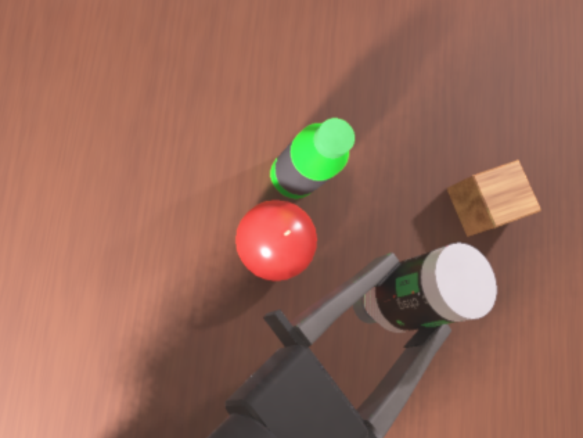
> What depth does the camera see the cube at (493, 198) at?
About 67.9 centimetres.
> Work out how far the bottle at (312, 158) is from the camera's viewpoint.
About 58.8 centimetres.
> What distance is the spot at pixel (208, 392) from the camera at?
About 62.3 centimetres.
> closer one? the spot at pixel (362, 409) / the spot at pixel (104, 53)
The spot at pixel (362, 409).
> Based on this photo, what's the distance between the cube at (493, 198) and the bottle at (312, 158)?
About 19.3 centimetres.
> distance camera the spot at pixel (507, 147)
About 75.5 centimetres.
